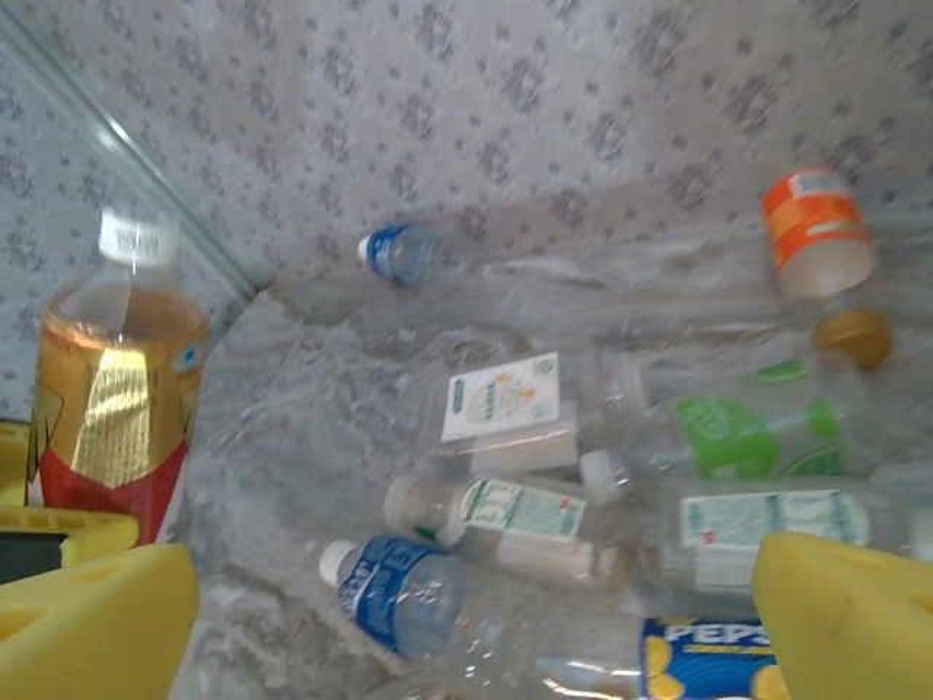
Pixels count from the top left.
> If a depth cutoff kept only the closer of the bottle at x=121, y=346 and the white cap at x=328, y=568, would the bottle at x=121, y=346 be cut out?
No.
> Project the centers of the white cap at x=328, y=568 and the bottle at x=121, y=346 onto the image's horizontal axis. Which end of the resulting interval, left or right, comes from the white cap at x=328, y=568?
Right.
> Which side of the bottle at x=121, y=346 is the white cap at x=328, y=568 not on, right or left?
Left.
